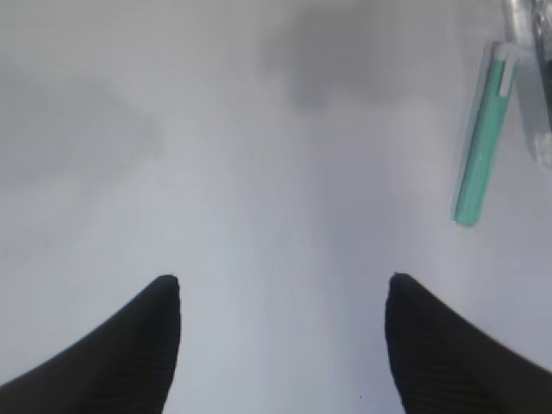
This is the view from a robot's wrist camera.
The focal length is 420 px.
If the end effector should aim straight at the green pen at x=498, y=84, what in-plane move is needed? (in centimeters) Right: 14.3 cm, up: 4.2 cm
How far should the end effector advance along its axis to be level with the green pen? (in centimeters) ~19.1 cm
